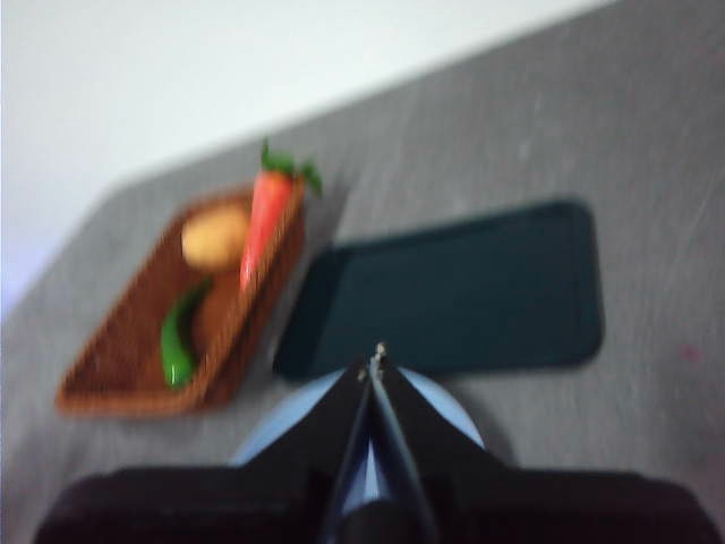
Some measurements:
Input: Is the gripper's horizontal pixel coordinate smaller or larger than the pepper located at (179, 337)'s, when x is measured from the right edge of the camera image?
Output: Smaller.
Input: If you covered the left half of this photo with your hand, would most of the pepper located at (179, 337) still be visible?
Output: No.
